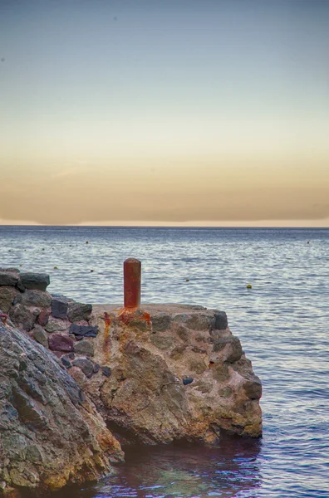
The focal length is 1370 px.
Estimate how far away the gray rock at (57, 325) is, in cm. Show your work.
Edge pixels: (45, 325), (69, 325)
Physical span ≈ 32.4 cm
Span in pixels = 69 − 45 = 24 px
Distance = focal length × physical span ÷ span in pixels = 1370 × 32.4 ÷ 24 = 1849.5 cm
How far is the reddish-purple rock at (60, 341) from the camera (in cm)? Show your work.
Edge pixels: (48, 343), (73, 343)
Physical span ≈ 34.1 cm
Span in pixels = 73 − 48 = 25 px
Distance = focal length × physical span ÷ span in pixels = 1370 × 34.1 ÷ 25 = 1868.7 cm
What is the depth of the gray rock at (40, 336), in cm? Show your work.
Edge pixels: (30, 331), (48, 345)
Physical span ≈ 30.1 cm
Span in pixels = √((48 − 30)² + (345 − 331)²) = 23 px
Distance = focal length × physical span ÷ span in pixels = 1370 × 30.1 ÷ 23 = 1792.9 cm
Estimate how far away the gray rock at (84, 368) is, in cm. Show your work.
Edge pixels: (75, 359), (93, 374)
Physical span ≈ 32.5 cm
Span in pixels = √((93 − 75)² + (374 − 359)²) = 23 px
Distance = focal length × physical span ÷ span in pixels = 1370 × 32.5 ÷ 23 = 1935.9 cm
